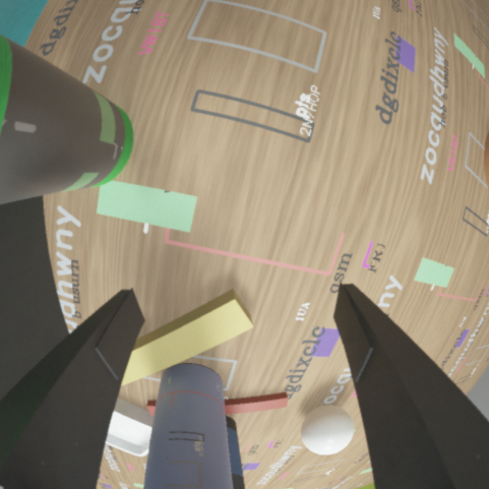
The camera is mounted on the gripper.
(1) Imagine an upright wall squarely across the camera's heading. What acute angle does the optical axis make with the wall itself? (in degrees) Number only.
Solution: 17
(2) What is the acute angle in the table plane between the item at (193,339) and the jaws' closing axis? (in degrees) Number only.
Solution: 26
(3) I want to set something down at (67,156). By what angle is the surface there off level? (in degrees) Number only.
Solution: 90
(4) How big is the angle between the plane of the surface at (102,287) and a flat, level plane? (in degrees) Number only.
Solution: 0
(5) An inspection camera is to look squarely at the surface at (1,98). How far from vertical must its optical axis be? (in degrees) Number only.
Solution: 90
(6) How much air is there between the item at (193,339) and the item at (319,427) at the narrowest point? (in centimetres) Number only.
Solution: 13
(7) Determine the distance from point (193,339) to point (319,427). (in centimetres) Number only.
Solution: 15
